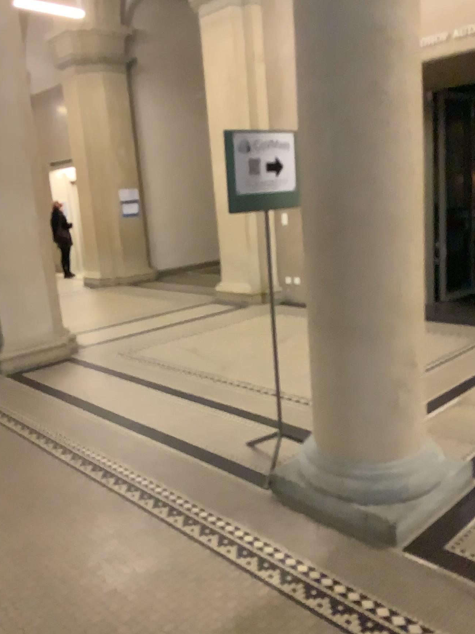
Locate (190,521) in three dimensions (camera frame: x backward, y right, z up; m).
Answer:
(-2.73, -0.22, -0.96)

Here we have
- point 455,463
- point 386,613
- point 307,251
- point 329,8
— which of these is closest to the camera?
point 386,613

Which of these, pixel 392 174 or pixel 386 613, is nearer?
pixel 386 613

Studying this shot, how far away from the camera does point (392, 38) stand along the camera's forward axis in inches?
88.0

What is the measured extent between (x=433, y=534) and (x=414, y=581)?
326mm

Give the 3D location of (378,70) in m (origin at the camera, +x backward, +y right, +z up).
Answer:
(-2.26, 0.56, 0.97)

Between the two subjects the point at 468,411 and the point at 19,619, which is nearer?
the point at 19,619

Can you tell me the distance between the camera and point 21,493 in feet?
10.2

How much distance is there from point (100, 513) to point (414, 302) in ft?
5.93

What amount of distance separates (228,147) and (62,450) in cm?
216

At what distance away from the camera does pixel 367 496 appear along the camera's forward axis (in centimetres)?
254

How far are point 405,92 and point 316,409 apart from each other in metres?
1.43

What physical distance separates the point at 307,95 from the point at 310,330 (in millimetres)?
1013

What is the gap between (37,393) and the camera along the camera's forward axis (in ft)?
15.7

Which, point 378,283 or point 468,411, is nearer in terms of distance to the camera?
point 378,283

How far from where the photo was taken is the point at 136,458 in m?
3.47

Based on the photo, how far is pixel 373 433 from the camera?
8.51 ft

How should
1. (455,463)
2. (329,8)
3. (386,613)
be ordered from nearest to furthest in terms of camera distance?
(386,613) < (329,8) < (455,463)

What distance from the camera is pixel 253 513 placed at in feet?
9.05

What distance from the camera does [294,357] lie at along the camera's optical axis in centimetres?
494

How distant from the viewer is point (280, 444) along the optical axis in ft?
11.3

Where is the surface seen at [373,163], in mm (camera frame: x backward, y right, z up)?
(-2325, 550, 621)

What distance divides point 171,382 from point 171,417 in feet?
2.42
